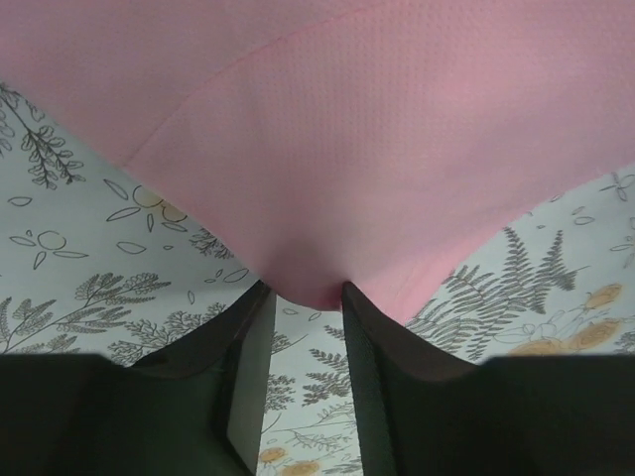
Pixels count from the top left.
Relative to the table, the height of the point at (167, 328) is 0.0 centimeters.
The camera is 10.9 centimeters above the table.
